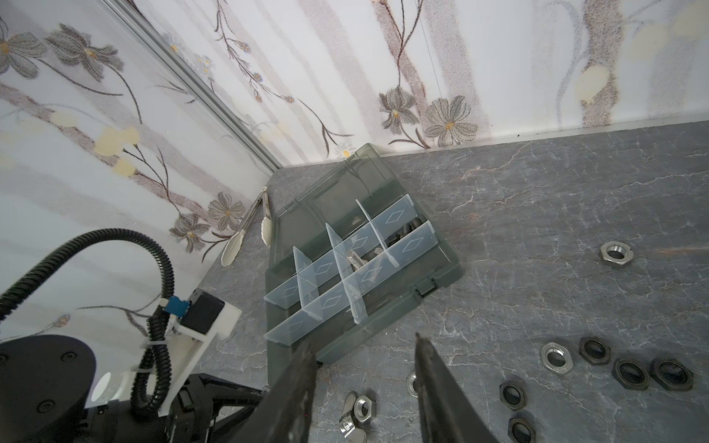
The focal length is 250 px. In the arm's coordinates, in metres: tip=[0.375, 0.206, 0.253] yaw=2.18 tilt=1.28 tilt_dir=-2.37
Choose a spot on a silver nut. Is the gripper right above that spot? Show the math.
Silver nut: at (616, 253)
Spot straight below the gripper: (482, 425)
Gap right in the image ≈ 0.182 m
Gap up in the image ≈ 0.124 m
Image right, in the arm's axes = (cos(yaw), sin(yaw)) = (cos(2.18), sin(2.18)) = (-0.572, 0.820)
Image up, in the arm's axes = (-sin(yaw), cos(yaw)) = (-0.820, -0.572)
Move = gap right × image right + gap up × image up = 0.182 × (-0.572, 0.820) + 0.124 × (-0.820, -0.572) = (-0.206, 0.078) m
Target = tip + move = (0.375, 0.206) + (-0.206, 0.078) = (0.169, 0.284) m
Distance to move = √((-0.206)² + 0.078²) = 0.220 m
Lined up (within 0.02 m)? 0.220 ≥ 0.02, so no
